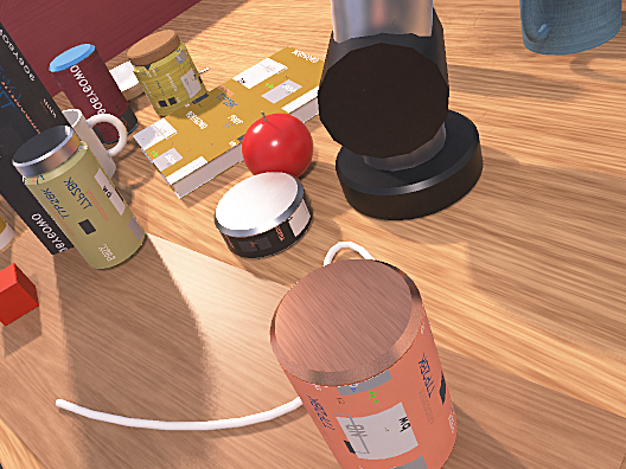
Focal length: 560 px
Looking at the point at (396,328) and the can at (263,214), what sits nearer the lens is the point at (396,328).
Along the optical axis, the cube at (8,294) is offset behind the point at (330,338) by 0.26 m.
The distance between the camera and the point at (173,448) comes out to 0.37 m.
Comparing how far the point at (45,226) and the point at (436,390) are from the camera, the farther is the point at (45,226).
